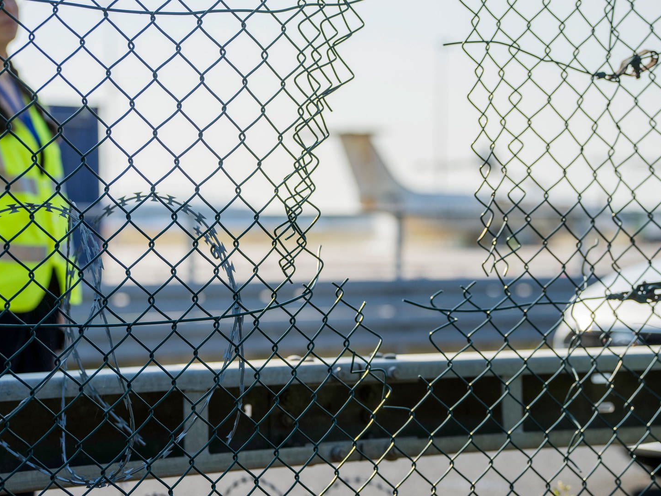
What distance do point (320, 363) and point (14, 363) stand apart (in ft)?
4.13

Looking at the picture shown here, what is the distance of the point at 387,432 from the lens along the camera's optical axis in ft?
7.61

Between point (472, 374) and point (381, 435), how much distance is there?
0.35 meters

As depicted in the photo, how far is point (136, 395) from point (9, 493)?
1.26ft

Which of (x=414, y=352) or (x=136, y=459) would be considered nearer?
(x=136, y=459)

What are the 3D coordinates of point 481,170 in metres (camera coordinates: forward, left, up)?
(2.21, -0.44, 0.23)

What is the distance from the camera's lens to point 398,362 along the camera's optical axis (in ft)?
7.59

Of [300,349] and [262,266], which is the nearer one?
[300,349]

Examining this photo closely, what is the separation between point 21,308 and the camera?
274 cm

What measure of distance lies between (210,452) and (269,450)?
0.17m

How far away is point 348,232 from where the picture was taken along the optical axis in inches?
2263

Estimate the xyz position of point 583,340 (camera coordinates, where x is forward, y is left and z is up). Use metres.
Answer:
(4.15, -1.39, -0.51)

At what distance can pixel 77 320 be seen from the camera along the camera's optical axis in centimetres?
697

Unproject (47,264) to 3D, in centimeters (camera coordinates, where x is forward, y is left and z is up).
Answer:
(280, 104, -6)

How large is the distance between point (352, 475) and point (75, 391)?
9.01 ft

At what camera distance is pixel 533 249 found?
30.7 metres

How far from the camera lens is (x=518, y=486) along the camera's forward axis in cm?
430

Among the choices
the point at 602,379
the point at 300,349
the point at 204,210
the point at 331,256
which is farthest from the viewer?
the point at 331,256

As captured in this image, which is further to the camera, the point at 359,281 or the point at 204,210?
the point at 204,210

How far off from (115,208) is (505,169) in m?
1.18

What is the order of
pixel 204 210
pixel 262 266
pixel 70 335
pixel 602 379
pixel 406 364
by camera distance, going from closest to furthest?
1. pixel 70 335
2. pixel 406 364
3. pixel 602 379
4. pixel 262 266
5. pixel 204 210

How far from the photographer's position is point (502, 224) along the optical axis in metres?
2.26

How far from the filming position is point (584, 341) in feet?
13.7
